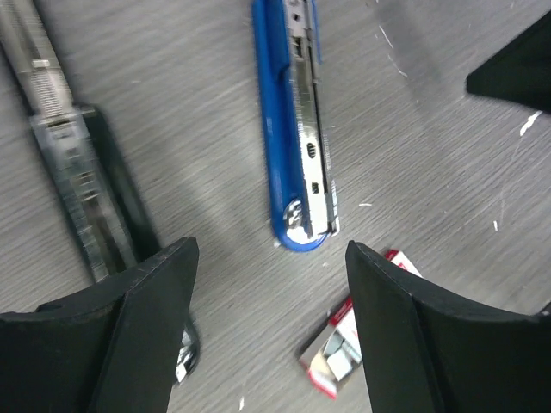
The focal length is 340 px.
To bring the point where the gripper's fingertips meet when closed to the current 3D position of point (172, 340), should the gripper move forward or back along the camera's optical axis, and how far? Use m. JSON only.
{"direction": "back", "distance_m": 0.036}

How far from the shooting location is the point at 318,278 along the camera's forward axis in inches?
8.73

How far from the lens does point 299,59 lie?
17.7cm

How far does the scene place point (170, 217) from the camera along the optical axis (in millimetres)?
189

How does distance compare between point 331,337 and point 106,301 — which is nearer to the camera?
point 106,301

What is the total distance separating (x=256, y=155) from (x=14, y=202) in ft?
0.416

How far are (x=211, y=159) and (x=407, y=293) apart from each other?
139 millimetres

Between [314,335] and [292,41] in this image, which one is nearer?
[292,41]

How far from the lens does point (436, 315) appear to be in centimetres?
6.8

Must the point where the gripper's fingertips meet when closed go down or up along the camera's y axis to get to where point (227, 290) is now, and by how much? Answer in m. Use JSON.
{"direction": "down", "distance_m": 0.032}

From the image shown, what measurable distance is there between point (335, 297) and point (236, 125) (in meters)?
0.128

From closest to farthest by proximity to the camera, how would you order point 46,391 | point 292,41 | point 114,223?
point 46,391 → point 114,223 → point 292,41

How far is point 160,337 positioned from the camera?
102mm

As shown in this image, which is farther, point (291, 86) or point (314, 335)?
point (314, 335)

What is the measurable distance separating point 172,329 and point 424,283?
81 millimetres

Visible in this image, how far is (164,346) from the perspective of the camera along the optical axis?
0.106 meters

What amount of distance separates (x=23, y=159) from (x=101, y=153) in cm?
4.3

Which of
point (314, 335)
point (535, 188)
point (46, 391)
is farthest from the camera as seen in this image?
point (535, 188)

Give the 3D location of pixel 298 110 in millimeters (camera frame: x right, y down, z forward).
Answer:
(12, -52, 179)

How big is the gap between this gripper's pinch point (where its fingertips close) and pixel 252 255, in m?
0.059

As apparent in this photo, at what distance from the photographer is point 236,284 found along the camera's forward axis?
20.4cm

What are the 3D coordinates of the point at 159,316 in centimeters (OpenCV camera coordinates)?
(-3.5, 3.2, 10.0)

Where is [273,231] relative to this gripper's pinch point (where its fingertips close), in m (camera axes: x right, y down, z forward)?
(0.001, -0.002, 0.060)

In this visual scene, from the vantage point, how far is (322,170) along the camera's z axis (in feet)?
0.613

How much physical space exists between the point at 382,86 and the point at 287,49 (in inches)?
3.33

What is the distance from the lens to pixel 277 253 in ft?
0.693

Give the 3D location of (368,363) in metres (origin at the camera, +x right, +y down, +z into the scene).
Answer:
(0.031, 0.052, 0.113)
